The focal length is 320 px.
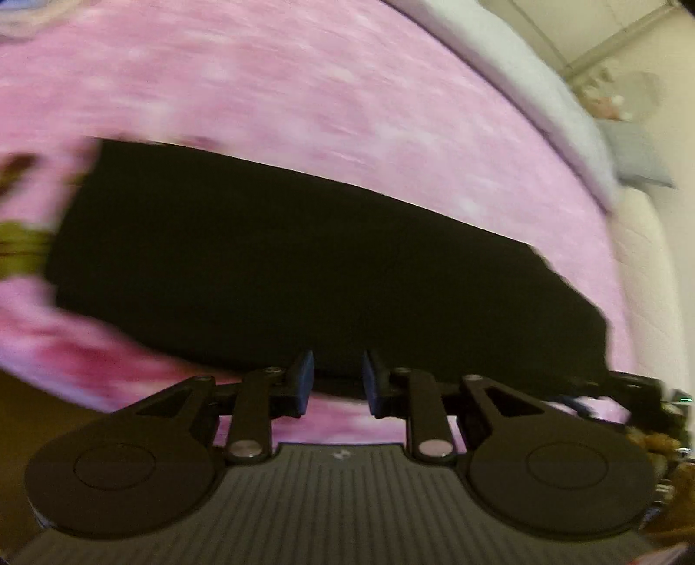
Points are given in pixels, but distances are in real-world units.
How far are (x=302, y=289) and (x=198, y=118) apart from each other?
0.20 m

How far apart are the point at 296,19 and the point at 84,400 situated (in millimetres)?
569

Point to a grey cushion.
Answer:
[638, 157]

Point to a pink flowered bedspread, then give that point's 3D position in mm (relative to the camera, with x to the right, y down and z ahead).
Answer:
(304, 87), at (-48, -238, 353)

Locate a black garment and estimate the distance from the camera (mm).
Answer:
(304, 261), 269 mm

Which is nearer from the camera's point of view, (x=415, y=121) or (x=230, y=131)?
(x=230, y=131)

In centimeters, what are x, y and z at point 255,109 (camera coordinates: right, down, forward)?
(-9.3, -18.0, 30.4)

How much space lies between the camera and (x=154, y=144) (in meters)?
0.23

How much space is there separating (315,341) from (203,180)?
0.535 ft

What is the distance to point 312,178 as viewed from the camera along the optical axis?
1.005 feet

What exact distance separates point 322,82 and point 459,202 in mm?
256

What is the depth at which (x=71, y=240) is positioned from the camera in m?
0.17

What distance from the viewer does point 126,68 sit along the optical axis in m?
0.24

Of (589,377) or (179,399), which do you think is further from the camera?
(589,377)

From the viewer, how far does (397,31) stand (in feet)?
1.83

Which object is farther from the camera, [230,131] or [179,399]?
[230,131]

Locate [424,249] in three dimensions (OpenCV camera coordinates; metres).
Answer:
(0.088, -0.031, 0.342)

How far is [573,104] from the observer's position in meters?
0.86

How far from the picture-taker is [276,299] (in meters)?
0.25

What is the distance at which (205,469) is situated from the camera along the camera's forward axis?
0.05m
